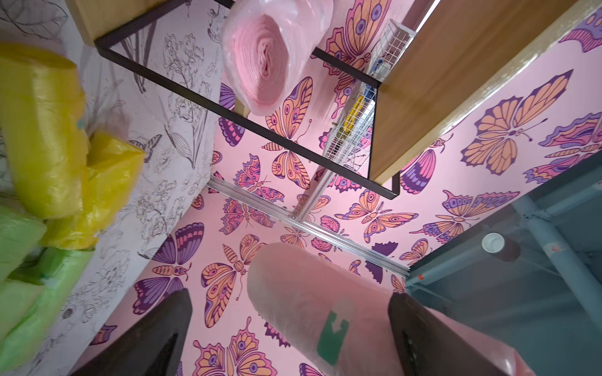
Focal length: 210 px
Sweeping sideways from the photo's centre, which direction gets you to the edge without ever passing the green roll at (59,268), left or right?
Right.
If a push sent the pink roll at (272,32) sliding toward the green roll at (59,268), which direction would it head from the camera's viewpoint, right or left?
Left.
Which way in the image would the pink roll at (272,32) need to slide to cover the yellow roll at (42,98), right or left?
Left.
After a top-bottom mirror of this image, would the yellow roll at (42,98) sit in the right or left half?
Left.
